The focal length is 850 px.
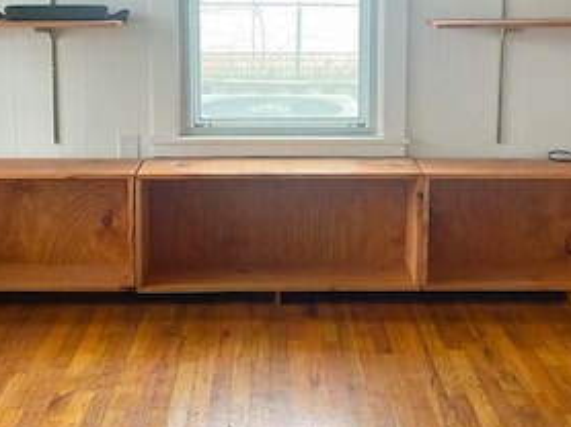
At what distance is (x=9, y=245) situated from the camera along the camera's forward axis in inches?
149

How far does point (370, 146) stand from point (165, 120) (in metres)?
0.90

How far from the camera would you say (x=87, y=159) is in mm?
3697

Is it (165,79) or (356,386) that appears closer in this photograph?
(356,386)

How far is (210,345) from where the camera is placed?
3.25 metres

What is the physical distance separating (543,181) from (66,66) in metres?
2.12

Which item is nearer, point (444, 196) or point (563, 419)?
point (563, 419)

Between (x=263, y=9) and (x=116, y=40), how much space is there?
65 centimetres

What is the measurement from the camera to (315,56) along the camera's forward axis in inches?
146

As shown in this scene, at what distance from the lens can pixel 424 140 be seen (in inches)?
146

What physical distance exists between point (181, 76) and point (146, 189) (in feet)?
1.68

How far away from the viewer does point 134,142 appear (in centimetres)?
370

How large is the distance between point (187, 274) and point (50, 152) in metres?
0.81

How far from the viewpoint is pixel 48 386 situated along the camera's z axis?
116 inches

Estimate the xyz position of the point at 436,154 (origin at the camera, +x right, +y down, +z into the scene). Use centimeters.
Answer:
(66, -26, 374)

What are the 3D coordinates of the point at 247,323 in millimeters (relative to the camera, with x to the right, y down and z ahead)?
(-151, 428, 3448)

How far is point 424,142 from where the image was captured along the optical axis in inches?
147

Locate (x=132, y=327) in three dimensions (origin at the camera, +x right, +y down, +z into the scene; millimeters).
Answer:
(-603, 442, 3428)

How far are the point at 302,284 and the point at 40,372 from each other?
1.10 meters

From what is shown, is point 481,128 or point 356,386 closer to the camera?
point 356,386

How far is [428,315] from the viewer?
3.54 meters
